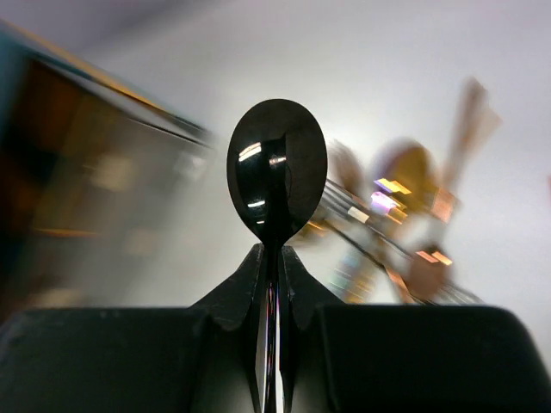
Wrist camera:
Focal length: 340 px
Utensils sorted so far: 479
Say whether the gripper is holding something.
Yes, it is.
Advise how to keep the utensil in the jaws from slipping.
Grip its handle firmly
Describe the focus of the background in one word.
Blurry
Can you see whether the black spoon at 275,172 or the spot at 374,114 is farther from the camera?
the spot at 374,114
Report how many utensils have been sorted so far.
479 utensils
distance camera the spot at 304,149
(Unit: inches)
roughly 5.2 inches
